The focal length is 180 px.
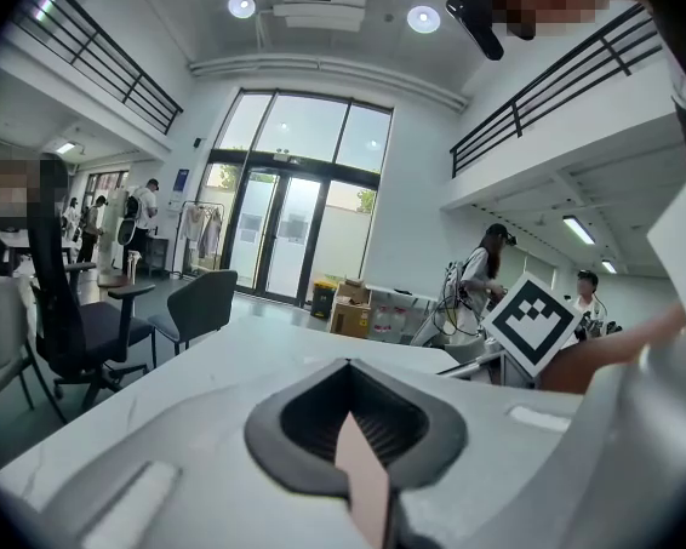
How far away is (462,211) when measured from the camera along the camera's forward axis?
2833mm

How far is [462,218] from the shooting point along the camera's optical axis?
2.85 metres

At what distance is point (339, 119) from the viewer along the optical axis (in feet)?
9.29

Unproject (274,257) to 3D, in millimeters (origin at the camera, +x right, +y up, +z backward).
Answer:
(-1164, 285, -3002)

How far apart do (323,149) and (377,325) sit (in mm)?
3057

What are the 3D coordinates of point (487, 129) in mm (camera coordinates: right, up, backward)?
(2149, 2151, -1833)

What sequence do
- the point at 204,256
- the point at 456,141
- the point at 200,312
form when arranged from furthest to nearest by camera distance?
1. the point at 456,141
2. the point at 204,256
3. the point at 200,312

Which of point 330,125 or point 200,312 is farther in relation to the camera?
point 330,125

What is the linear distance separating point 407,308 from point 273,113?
4.32 meters

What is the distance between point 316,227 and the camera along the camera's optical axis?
2992mm

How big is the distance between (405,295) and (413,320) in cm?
47.4

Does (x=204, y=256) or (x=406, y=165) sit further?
(x=406, y=165)

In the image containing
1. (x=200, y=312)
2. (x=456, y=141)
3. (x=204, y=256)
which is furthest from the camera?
(x=456, y=141)

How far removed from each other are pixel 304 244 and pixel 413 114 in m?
3.21

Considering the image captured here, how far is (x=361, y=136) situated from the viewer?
288.3 cm

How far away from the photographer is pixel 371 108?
2821 mm

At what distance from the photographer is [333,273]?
10.097 feet

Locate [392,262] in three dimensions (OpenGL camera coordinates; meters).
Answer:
(0.780, 0.191, -2.852)

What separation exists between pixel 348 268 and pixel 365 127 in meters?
2.69

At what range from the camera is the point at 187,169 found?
2448mm

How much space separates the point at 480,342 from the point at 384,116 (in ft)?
13.15

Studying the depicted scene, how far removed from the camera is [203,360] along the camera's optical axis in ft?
0.96

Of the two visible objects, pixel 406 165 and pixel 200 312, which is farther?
pixel 406 165
